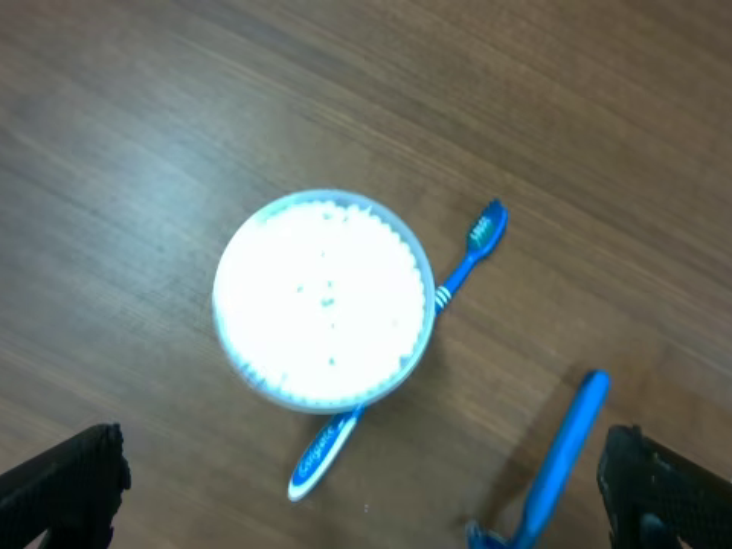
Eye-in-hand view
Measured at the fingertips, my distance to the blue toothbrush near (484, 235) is 190 mm.
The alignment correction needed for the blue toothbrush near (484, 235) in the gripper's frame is 64 mm to the right and 25 mm down.
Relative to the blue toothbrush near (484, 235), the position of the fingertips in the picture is lower.
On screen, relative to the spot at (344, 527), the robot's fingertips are higher.
